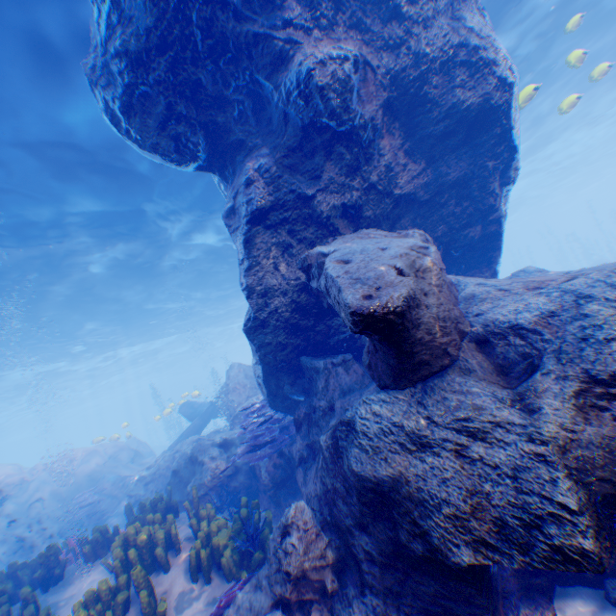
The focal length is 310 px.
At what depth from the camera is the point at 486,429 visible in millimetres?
2578

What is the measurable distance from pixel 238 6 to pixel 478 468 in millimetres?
6822

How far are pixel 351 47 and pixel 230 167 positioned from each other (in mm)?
2952

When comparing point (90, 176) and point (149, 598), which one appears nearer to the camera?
point (149, 598)

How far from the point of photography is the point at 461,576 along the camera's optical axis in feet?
7.77

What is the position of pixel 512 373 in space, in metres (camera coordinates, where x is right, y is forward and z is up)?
(2.08, 3.13, -0.67)

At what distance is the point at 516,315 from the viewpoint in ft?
11.3

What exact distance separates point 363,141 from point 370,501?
536cm

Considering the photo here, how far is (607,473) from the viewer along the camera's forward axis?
228 centimetres

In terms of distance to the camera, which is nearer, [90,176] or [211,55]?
[211,55]

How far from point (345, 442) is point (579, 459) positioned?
209 centimetres

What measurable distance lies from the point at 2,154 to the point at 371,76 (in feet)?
35.4

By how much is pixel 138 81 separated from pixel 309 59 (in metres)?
2.71

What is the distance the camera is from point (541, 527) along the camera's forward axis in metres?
2.10

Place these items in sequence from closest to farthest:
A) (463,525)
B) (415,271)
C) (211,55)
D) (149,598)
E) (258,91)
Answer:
(463,525), (415,271), (149,598), (211,55), (258,91)

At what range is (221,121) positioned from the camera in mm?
5719

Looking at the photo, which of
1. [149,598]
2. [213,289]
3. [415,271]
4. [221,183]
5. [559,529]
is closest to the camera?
[559,529]

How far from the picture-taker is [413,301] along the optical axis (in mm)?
2932

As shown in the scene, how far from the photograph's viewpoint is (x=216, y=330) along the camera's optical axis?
43969 mm

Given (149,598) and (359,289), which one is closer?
(359,289)

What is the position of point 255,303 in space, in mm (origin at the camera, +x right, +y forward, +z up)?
(-995, 5840, 82)

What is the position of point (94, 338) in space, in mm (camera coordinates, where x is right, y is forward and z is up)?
(-18613, 26891, -2647)

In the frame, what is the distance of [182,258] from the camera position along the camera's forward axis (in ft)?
64.1
